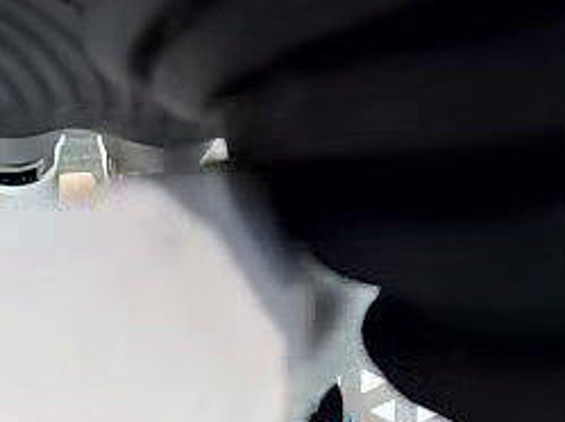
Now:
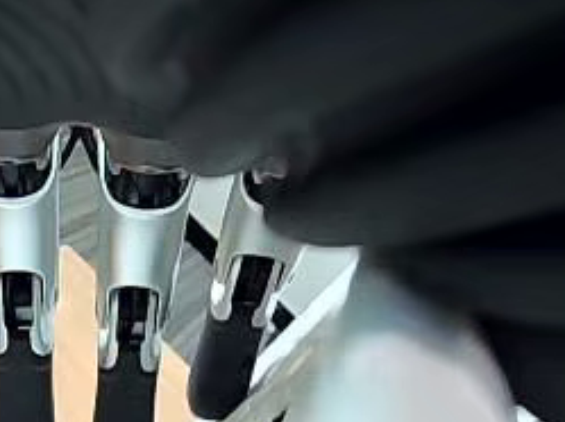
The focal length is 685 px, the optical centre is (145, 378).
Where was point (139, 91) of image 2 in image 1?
on the gripper
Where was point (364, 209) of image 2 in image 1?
on the gripper
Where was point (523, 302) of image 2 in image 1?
on the gripper
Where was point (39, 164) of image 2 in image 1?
on the gripper
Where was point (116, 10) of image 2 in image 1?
on the gripper
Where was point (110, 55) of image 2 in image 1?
on the gripper
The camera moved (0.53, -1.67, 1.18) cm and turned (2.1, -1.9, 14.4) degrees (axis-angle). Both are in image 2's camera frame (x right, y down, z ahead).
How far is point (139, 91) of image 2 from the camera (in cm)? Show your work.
Match in image 1: it moves with the camera, so can't triangulate
Estimated depth ≈ 7.2 cm
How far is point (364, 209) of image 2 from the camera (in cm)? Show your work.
Match in image 1: it moves with the camera, so can't triangulate
Estimated depth ≈ 6.4 cm
